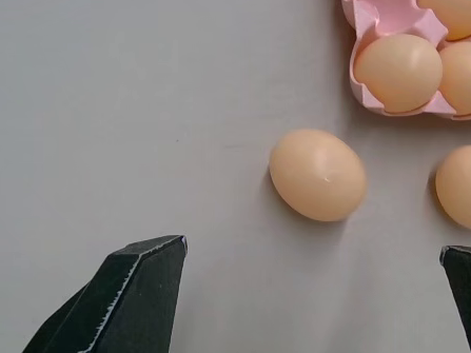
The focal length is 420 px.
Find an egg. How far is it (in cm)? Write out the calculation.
Position in the image: (317, 173)
Opposite edges: (281, 138), (353, 210)
Span in the image = √((353 - 281)² + (210 - 138)²) = 102 px
Physical span ≈ 4.5 cm
Depth = focal length × physical span / span in the image = 420 × 4.5 / 102 = 18.5 cm
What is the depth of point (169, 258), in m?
0.091
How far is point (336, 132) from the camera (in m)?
0.226
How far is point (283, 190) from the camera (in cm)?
18.2
